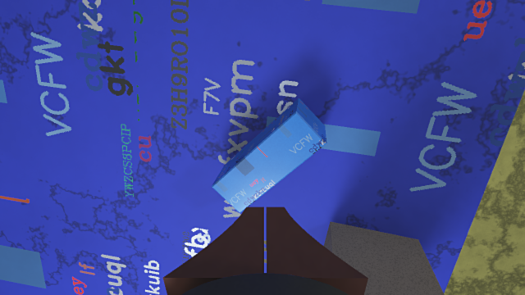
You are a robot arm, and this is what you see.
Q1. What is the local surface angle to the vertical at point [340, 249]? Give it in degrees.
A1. 0

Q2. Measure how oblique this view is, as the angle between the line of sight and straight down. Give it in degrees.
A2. 23

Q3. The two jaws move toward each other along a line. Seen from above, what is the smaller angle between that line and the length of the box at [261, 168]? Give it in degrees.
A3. 44

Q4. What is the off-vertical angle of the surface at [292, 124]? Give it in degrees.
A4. 90

